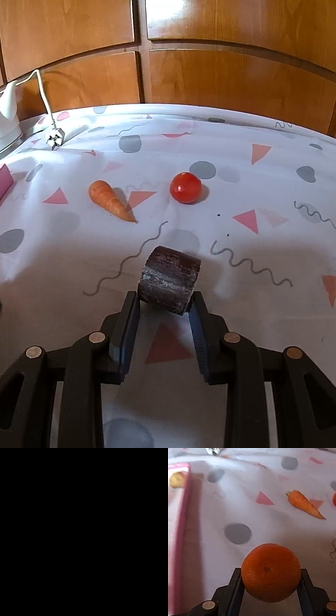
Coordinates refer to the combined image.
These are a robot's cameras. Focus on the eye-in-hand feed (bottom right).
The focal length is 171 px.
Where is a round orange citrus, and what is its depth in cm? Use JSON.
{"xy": [270, 572], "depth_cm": 9.5}
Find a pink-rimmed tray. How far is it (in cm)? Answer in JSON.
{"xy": [179, 534], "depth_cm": 14.7}
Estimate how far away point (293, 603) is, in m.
0.140
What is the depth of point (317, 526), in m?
0.216
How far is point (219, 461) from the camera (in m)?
0.264
